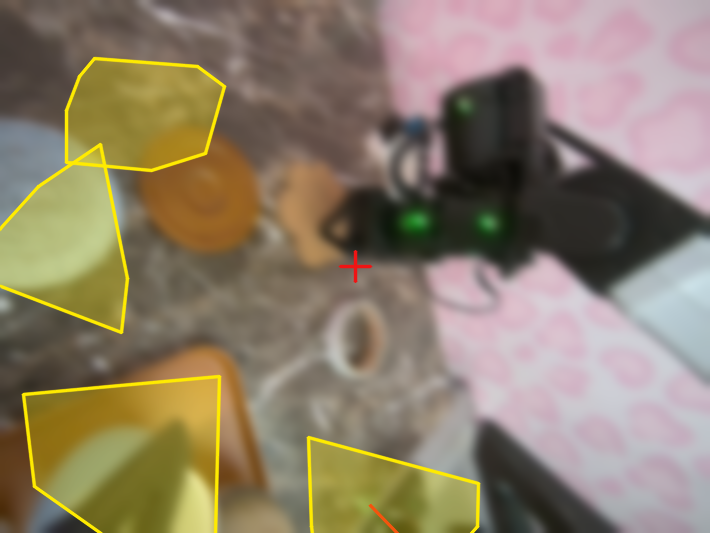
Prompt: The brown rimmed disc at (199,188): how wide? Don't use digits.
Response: Eleven centimetres.

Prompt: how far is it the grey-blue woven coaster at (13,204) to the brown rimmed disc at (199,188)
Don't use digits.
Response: Twelve centimetres.

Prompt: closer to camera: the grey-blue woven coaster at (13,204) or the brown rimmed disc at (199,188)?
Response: The grey-blue woven coaster.

